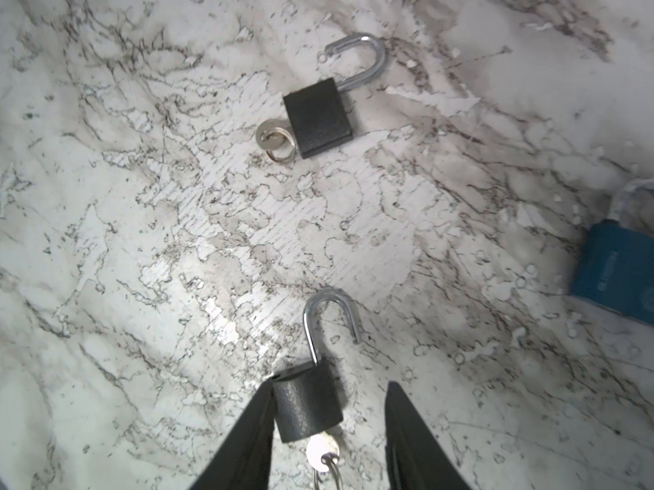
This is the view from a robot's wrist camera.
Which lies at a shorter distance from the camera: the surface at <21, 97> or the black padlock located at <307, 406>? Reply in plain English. The black padlock located at <307, 406>.
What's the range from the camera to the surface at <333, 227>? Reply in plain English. Close to 5.9 in.
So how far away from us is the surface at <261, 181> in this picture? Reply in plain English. Maybe 6.1 in.
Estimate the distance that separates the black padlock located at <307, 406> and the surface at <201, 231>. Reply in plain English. roughly 4.0 in
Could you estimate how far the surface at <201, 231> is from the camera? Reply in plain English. It's roughly 6.2 in from the lens.
